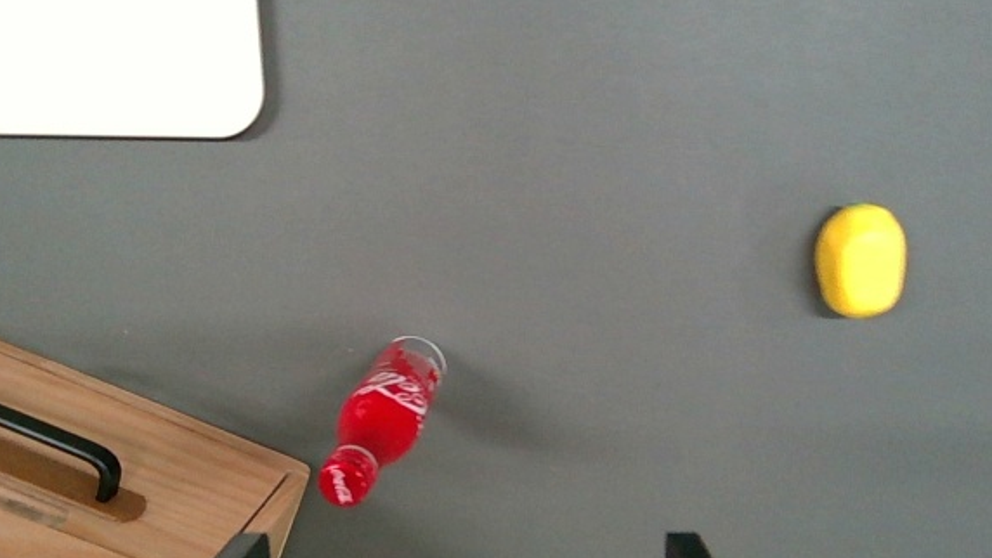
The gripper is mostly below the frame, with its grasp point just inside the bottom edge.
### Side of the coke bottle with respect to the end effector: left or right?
left

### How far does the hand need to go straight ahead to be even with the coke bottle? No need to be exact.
roughly 261 millimetres

